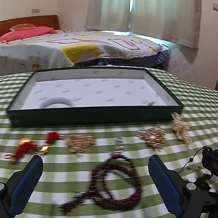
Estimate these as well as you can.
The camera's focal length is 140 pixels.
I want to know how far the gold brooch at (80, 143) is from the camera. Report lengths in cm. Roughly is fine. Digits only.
21
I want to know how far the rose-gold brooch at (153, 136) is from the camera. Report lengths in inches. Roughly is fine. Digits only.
8
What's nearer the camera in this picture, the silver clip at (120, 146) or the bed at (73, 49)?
silver clip
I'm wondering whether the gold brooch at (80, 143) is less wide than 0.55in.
nope
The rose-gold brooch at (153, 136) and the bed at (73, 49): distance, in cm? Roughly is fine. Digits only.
54
